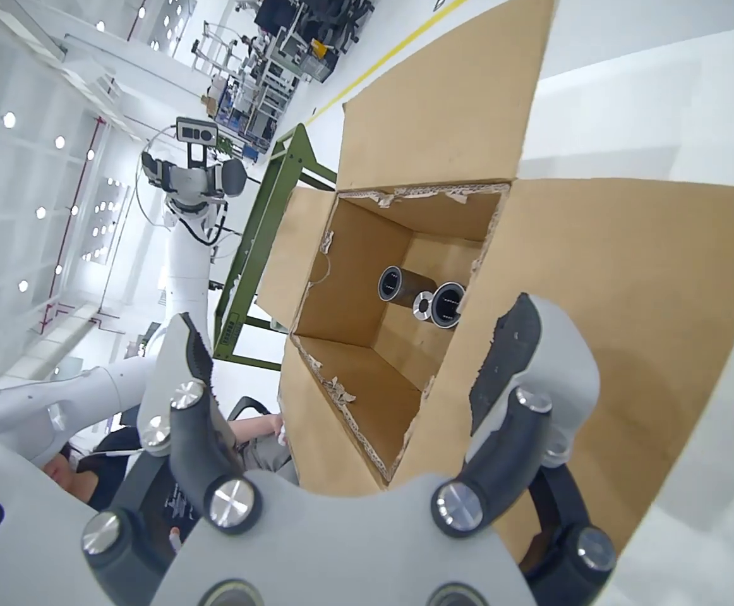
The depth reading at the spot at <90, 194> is 216.8 inches.
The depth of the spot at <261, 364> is 37.1 inches.
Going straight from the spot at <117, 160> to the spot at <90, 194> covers 34.5 inches.
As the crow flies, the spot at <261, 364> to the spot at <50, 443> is 21.8 inches.
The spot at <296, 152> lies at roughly 31.1 inches from the camera.
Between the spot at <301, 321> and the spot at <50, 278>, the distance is 309.3 inches.
